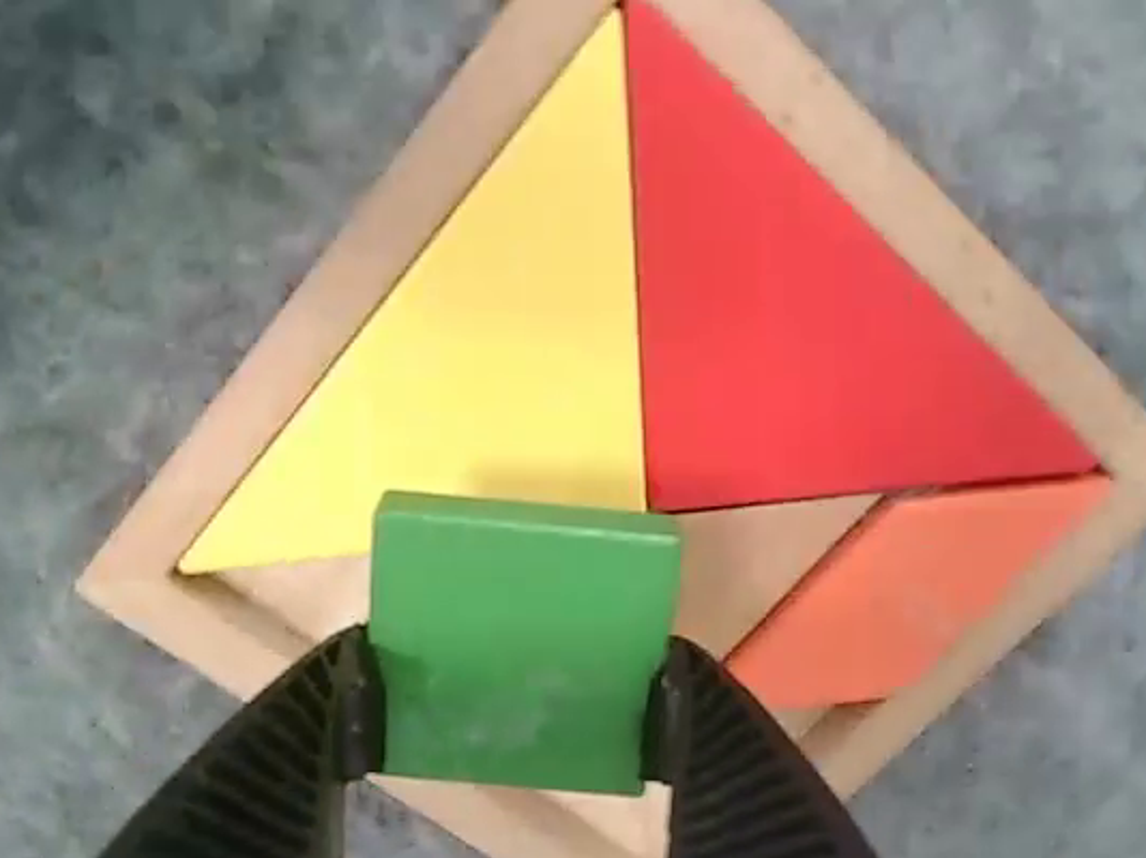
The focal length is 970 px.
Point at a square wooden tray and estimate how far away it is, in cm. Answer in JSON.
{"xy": [307, 318], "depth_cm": 14.2}
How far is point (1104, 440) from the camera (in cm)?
16.1
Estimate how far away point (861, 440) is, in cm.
15.5
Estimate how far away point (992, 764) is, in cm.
18.8
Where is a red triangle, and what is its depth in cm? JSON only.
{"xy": [784, 322], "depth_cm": 14.8}
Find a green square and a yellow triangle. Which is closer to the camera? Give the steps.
Green square: at (522, 635), depth ~ 12.4 cm
Yellow triangle: at (483, 367), depth ~ 14.6 cm
Comparison: 12.4 < 14.6
Closer to the camera: green square
